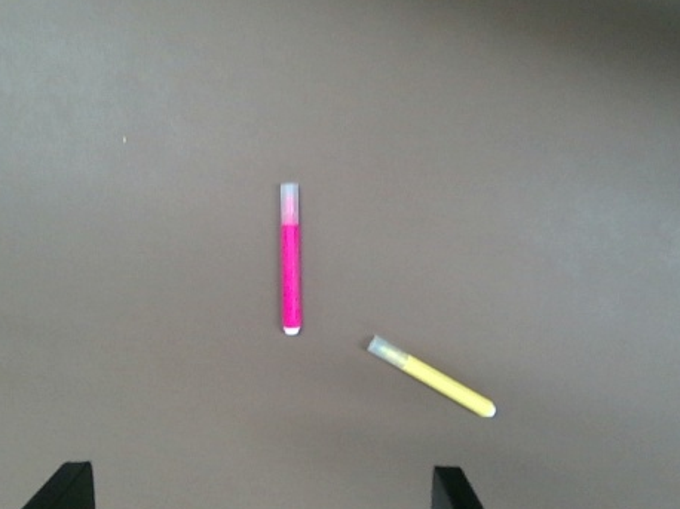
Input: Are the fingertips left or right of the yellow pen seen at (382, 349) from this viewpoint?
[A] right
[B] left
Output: [B] left
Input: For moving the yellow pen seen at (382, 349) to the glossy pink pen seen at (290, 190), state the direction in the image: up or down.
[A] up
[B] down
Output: [A] up
